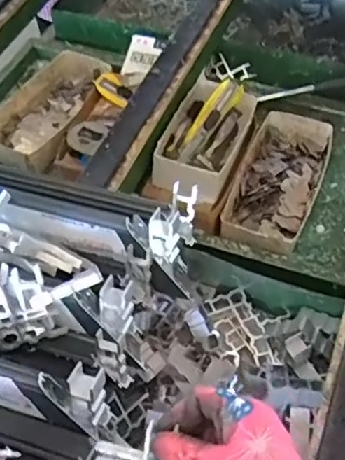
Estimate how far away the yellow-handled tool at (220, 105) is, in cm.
78.2
